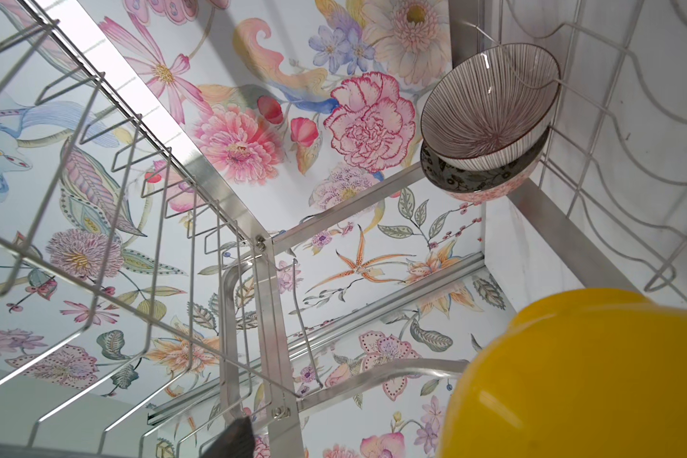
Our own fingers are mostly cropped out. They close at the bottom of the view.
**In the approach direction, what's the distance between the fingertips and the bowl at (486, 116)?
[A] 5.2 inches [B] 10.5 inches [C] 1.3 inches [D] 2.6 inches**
[B]

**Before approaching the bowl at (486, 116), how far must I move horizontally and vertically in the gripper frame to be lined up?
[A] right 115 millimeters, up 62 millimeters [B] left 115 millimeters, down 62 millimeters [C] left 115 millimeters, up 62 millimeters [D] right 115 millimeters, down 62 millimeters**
[A]

